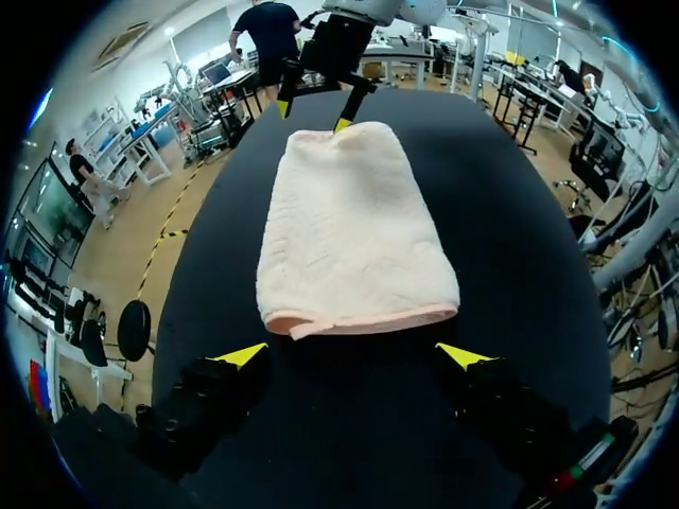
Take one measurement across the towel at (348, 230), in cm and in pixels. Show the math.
Physical size ≈ 18.2 cm
Endpoints: (262, 242), (432, 219)
Apparent size = √((432 - 262)² + (242 - 219)²) = 172 px
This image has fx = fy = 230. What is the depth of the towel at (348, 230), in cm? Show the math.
Distance = focal length · physical size / apparent size = 230 · 18.2 / 172 = 24.3 cm
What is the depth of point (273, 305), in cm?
17.6
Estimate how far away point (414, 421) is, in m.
0.165
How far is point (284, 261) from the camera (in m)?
0.207
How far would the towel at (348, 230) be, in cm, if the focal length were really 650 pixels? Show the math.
Distance = focal length · physical size / apparent size = 650 · 18.2 / 172 = 68.8 cm
